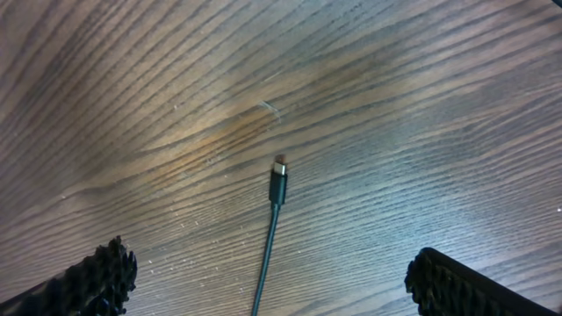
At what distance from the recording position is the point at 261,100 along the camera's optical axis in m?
0.175

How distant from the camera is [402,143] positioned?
16.9cm

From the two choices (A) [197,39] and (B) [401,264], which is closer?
(A) [197,39]

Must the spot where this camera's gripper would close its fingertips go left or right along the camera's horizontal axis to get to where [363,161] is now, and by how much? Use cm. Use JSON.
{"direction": "right", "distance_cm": 5.3}

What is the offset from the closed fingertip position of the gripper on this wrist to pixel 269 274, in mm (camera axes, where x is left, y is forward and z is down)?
(7, 126, 57)

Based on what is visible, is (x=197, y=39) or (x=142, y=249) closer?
(x=197, y=39)

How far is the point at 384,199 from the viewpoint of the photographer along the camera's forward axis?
18.3 cm

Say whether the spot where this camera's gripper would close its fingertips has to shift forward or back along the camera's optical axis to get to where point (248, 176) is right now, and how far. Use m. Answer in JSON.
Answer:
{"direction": "forward", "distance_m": 0.100}

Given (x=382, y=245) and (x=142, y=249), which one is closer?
(x=382, y=245)

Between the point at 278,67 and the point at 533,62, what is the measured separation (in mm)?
131

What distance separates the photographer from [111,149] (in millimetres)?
208

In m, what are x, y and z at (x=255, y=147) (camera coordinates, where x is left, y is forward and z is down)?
(0.015, 0.187, -0.006)

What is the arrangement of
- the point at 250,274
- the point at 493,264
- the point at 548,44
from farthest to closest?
the point at 250,274, the point at 493,264, the point at 548,44

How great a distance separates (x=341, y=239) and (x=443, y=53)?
5.13 inches

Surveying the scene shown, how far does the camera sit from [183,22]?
168 mm

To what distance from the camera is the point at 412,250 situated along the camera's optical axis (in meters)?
0.192

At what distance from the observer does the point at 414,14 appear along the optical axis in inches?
5.71

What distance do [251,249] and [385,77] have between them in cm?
15.1

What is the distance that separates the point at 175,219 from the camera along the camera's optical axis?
219 mm

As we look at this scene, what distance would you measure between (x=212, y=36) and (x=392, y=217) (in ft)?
0.524

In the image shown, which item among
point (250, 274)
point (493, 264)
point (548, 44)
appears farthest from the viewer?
point (250, 274)

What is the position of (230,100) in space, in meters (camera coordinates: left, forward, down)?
(0.030, 0.179, -0.035)

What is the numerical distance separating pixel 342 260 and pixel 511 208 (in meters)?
0.110

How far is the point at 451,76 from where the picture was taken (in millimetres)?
152

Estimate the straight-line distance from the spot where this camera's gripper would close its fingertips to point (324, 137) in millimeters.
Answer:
98

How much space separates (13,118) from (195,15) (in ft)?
0.556

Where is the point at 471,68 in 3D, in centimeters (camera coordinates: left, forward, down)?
(-10.2, 14.9, -4.7)
